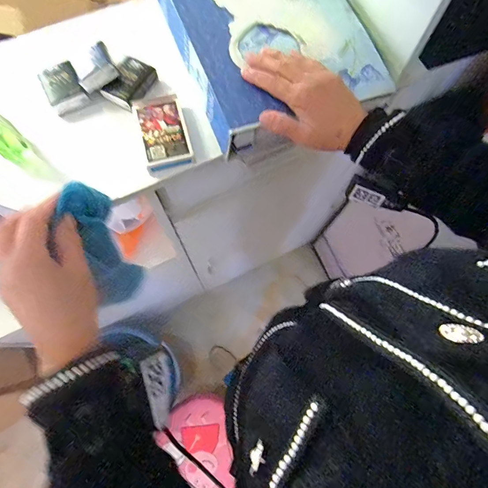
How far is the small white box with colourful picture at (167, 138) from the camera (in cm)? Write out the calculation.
Edge pixels: (156, 97), (173, 167)
Real size ≈ 9.0 cm
Size in pixels = √((173 − 156)² + (167 − 97)²) = 72 px
Focal length ≈ 320 px
Distance = focal length × real size / size in pixels = 320 × 9.0 / 72 = 40.0 cm
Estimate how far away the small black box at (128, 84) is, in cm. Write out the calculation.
Edge pixels: (144, 62), (114, 104)
Real size ≈ 6.8 cm
Size in pixels = √((144 − 114)² + (104 − 62)²) = 52 px
Distance = focal length × real size / size in pixels = 320 × 6.8 / 52 = 41.8 cm
